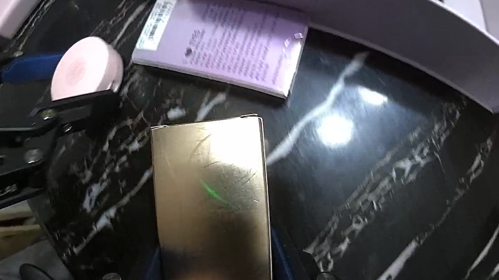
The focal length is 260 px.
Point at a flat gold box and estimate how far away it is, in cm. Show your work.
Location: (214, 231)
Edges: (158, 240), (270, 232)
Apparent span = sqrt((270 - 158)^2 + (240 - 232)^2) = 112 px
Real span ≈ 4.4 cm
Depth = focal length * real span / apparent span = 260 * 4.4 / 112 = 10.2 cm
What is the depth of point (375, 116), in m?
0.121
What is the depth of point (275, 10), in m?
0.121
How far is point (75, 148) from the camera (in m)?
0.160
